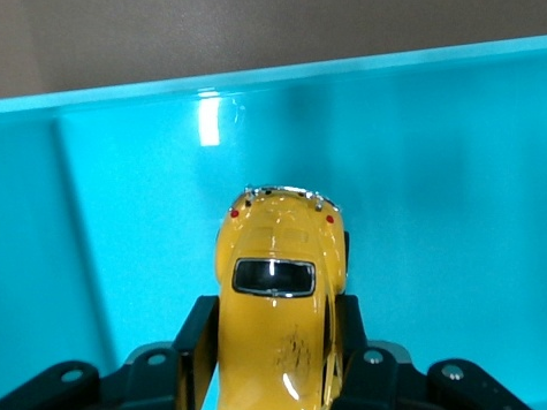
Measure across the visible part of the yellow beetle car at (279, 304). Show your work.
True span ≈ 3.7 cm
Opposite edges: (220, 304), (334, 304)
Span in the image = 334 - 220 = 114 px
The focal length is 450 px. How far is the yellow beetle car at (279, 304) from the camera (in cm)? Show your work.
Depth = focal length × true span / span in the image = 450 × 3.7 / 114 = 14.6 cm
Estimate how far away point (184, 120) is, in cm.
24.1
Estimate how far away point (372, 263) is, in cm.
26.1
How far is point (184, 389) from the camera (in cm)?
12.0
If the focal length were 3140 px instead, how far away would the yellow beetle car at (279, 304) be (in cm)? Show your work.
Depth = focal length × true span / span in the image = 3140 × 3.7 / 114 = 101.9 cm
